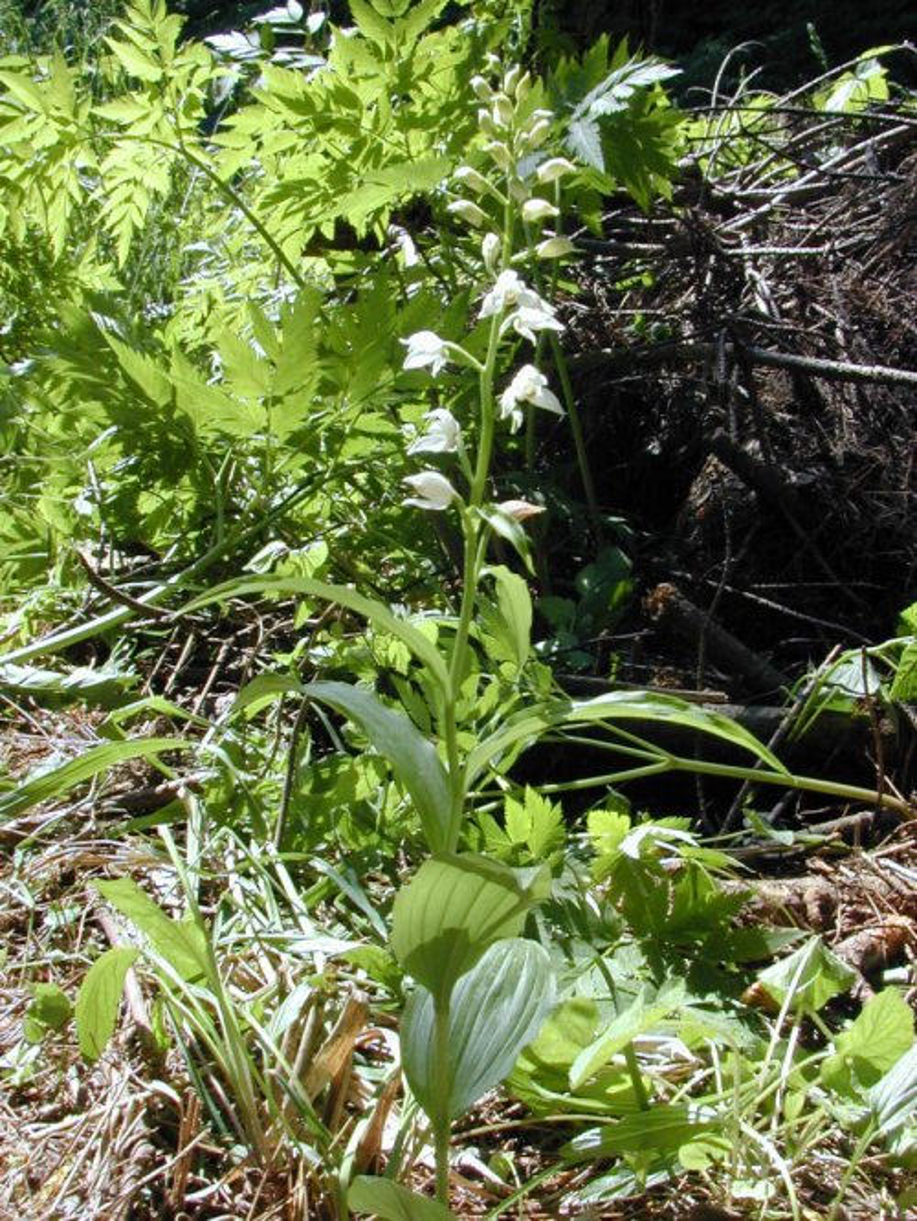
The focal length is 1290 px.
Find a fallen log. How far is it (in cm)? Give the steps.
Pixel: (714, 640)
Opposite edges: (650, 594), (787, 690)
Span in the image = sqrt((787 - 650)^2 + (690 - 594)^2) = 167 px
Physical span: about 11.8 cm
Depth = focal length * physical span / span in the image = 1290 * 11.8 / 167 = 91.1 cm
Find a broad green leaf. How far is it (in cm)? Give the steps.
Pixel: (342, 600)
Opposite edges: (217, 585), (444, 662)
Span in the image = sqrt((444 - 217)^2 + (662 - 585)^2) = 240 px
Physical span: about 10.8 cm
Depth = focal length * physical span / span in the image = 1290 * 10.8 / 240 = 58.1 cm
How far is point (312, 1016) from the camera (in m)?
0.63
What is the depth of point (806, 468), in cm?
108.0
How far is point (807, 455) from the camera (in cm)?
109.1
